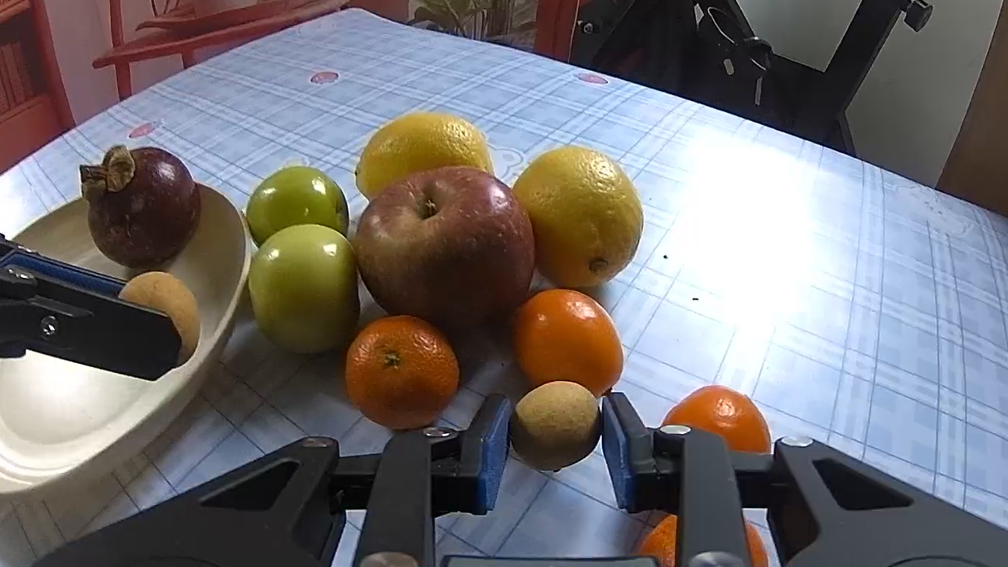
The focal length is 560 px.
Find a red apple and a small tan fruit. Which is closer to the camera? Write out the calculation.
Red apple: pixel (445, 243), depth ≈ 18.3 cm
Small tan fruit: pixel (553, 424), depth ≈ 13.6 cm
Comparison: 13.6 < 18.3
Closer to the camera: small tan fruit
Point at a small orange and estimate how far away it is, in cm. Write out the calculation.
Position in the image: (399, 364)
Endpoints: (357, 335), (443, 408)
Apparent size = √((443 - 357)² + (408 - 335)²) = 113 px
Real size ≈ 3.7 cm
Distance from the camera = focal length · real size / apparent size = 560 · 3.7 / 113 = 18.3 cm
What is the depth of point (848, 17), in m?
0.97
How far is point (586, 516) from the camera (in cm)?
16.5
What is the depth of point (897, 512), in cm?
5.9
